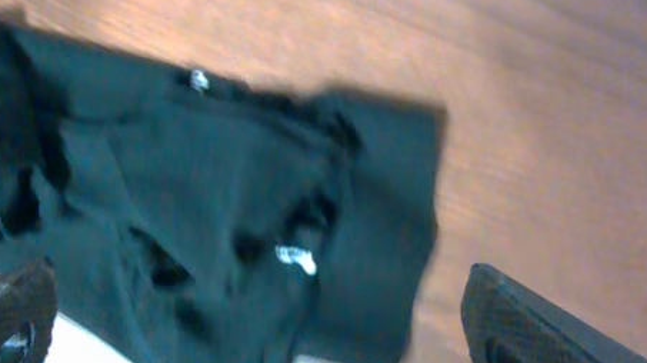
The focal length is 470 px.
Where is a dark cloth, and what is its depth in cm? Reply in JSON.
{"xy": [90, 157], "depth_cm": 35.4}
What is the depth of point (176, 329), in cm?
32.4
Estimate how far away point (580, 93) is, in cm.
30.8
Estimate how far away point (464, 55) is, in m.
0.33
